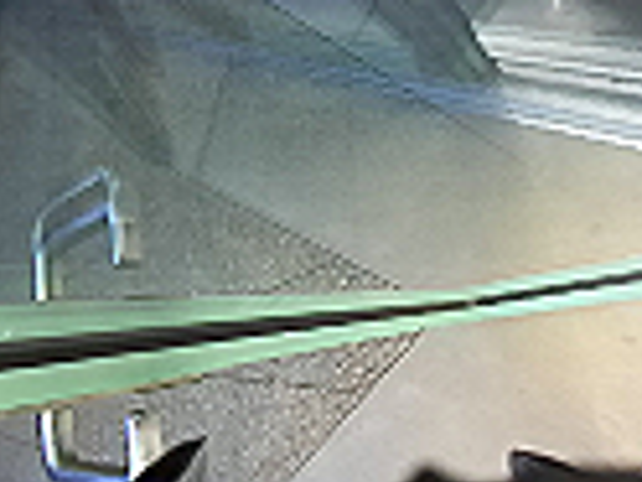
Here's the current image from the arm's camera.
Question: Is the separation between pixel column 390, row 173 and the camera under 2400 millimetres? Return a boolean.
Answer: true

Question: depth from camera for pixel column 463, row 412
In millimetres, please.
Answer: 1221

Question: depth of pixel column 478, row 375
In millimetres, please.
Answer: 1196

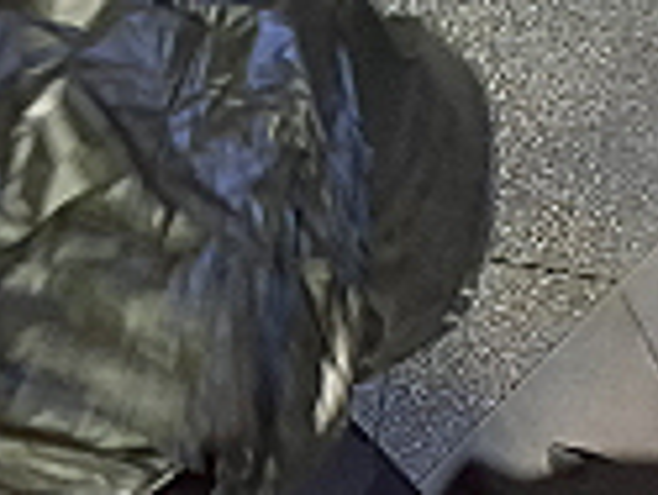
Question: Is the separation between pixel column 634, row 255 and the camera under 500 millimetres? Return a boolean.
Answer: false

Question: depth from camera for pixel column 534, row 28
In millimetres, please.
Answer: 1026

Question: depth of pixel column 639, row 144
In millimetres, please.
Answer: 1127

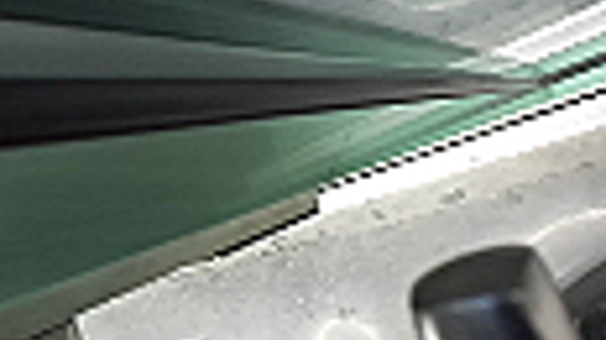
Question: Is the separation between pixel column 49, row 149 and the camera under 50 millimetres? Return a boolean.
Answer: false

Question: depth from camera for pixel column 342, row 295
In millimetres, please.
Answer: 1334

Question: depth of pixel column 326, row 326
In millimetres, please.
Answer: 1384

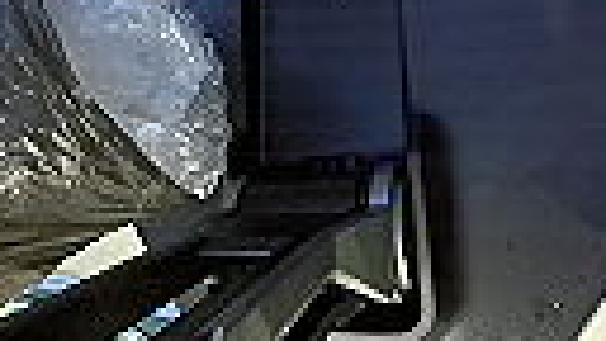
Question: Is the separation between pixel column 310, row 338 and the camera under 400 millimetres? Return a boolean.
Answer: true

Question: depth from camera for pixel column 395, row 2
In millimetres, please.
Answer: 443

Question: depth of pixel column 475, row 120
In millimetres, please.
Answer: 397

